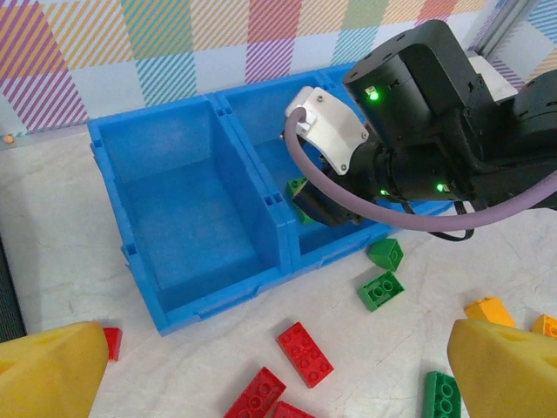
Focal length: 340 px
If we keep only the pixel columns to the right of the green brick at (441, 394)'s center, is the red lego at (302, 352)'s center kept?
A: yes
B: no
B

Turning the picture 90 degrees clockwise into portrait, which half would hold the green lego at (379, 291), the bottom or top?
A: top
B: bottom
B

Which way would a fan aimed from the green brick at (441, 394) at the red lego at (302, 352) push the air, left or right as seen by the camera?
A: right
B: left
B

